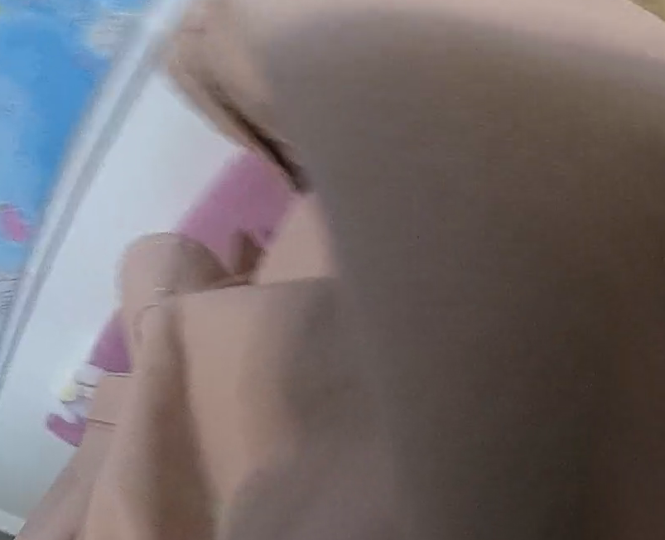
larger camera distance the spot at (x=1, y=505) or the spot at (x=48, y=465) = the spot at (x=1, y=505)
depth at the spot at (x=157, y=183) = 11.9 inches
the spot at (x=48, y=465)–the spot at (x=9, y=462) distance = 4.8 inches
